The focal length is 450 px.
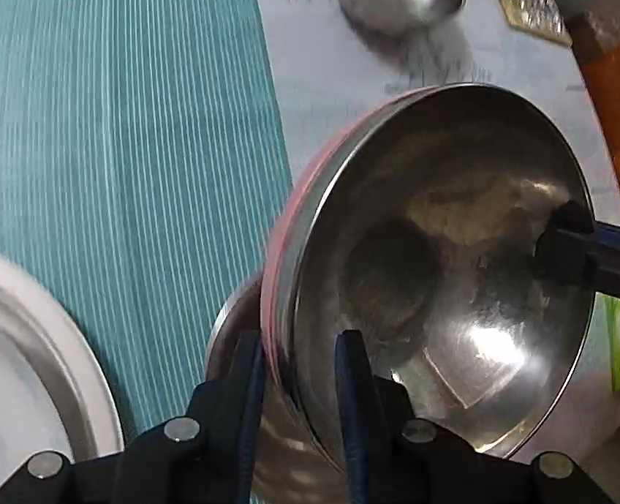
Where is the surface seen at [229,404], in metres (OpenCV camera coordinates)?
(-0.016, 0.030, 0.085)

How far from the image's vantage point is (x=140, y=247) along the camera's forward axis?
247 mm

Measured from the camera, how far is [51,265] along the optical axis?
0.228 meters

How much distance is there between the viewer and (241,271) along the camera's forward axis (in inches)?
10.46

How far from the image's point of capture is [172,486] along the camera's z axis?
0.202ft

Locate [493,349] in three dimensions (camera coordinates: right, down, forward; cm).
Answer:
(6.7, 3.6, 15.3)

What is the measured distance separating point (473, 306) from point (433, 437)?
3.56 inches

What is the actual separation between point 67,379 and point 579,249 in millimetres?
242

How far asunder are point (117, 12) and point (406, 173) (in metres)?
0.253

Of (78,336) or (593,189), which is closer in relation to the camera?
(78,336)

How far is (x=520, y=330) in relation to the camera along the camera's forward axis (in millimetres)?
152

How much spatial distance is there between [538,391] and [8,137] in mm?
309

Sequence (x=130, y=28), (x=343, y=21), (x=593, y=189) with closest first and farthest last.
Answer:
(x=130, y=28) < (x=343, y=21) < (x=593, y=189)

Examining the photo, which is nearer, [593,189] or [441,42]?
[441,42]

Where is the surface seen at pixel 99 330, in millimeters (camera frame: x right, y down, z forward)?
(-119, 45, 232)

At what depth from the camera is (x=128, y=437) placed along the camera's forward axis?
0.226 m

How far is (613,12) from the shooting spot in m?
0.437

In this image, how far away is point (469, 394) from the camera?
14.9 cm

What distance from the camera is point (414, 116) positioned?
123 millimetres

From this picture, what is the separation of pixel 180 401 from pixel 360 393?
185 millimetres

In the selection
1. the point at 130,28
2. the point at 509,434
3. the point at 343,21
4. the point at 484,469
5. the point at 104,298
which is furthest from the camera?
the point at 343,21

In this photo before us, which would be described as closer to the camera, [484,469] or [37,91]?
[484,469]

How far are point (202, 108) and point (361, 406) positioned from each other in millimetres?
239
